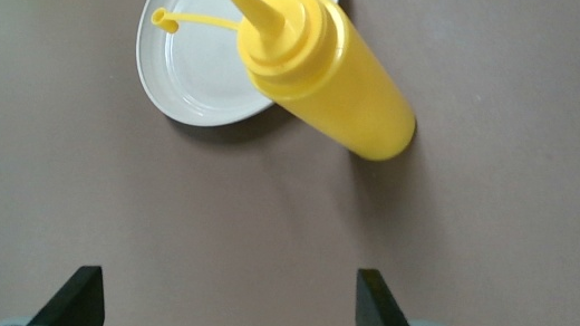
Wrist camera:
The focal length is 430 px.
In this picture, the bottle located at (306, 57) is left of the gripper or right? right
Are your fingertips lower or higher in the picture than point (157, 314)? higher
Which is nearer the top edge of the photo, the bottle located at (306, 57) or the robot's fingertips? the bottle located at (306, 57)
